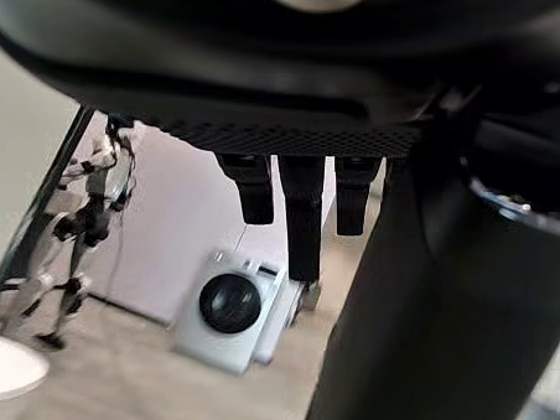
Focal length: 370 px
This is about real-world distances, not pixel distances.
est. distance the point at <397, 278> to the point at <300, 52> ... 3.9 centimeters.
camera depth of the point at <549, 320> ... 5.5 centimeters.
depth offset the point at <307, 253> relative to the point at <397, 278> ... 9.9 centimeters.
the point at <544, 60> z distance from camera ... 4.7 centimeters.
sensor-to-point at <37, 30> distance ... 5.6 centimeters.
